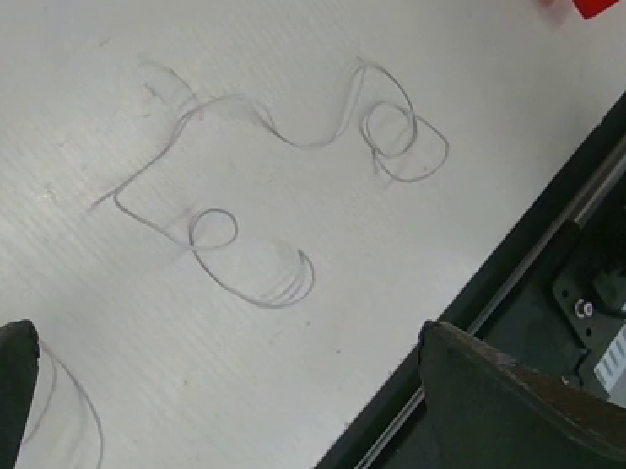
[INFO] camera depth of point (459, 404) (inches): 5.0
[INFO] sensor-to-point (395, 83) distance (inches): 17.3
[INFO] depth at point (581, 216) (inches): 20.9
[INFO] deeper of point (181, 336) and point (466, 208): point (466, 208)
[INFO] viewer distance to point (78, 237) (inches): 12.9
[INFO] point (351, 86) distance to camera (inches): 16.6
